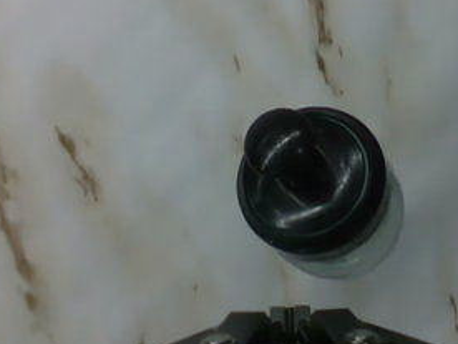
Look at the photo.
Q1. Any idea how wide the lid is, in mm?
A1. 61 millimeters

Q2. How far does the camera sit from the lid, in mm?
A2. 290 millimeters

